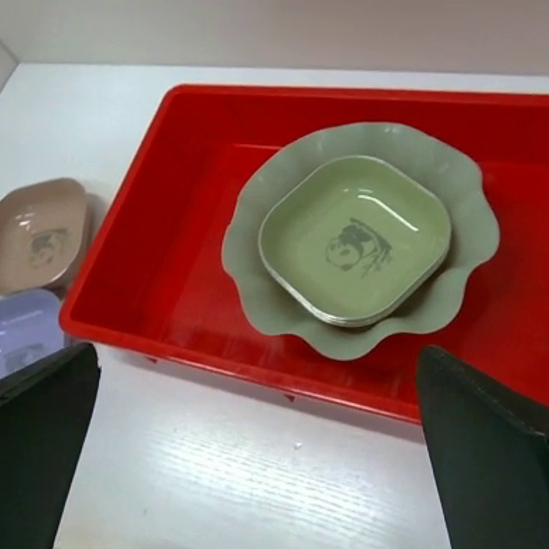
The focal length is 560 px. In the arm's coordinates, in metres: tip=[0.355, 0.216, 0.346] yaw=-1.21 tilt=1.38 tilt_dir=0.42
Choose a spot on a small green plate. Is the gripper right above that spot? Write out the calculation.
Small green plate: at (358, 234)
Spot straight below the gripper: (404, 507)
Offset right in the picture ≈ -0.013 m
Offset up in the picture ≈ 0.226 m
Picture right, in the arm's axes = (cos(yaw), sin(yaw)) = (cos(-1.21), sin(-1.21)) = (0.353, -0.936)
Picture up, in the arm's axes = (-sin(yaw), cos(yaw)) = (0.936, 0.353)
Move = offset right × picture right + offset up × picture up = -0.013 × (0.353, -0.936) + 0.226 × (0.936, 0.353) = (0.207, 0.092) m
Target = tip + move = (0.355, 0.216) + (0.207, 0.092) = (0.562, 0.308) m
Length of the move = √(0.207² + 0.092²) = 0.227 m
Lined up (within 0.02 m)? 0.227 ≥ 0.02, so no
